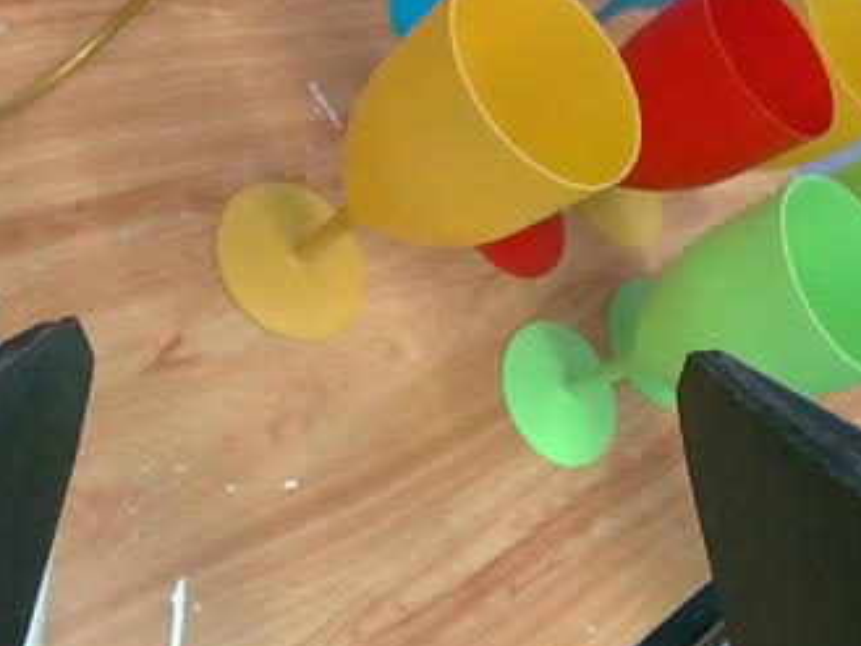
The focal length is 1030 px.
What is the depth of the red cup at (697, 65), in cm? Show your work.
Real size ≈ 7.5 cm
Edges: (669, 5), (746, 169)
Size in the image = √((746 − 669)² + (169 − 5)²) = 181 px
Depth = focal length × real size ÷ size in the image = 1030 × 7.5 ÷ 181 = 42.7 cm
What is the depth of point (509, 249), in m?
0.529
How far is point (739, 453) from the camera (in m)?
0.123
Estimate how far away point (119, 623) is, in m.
0.350
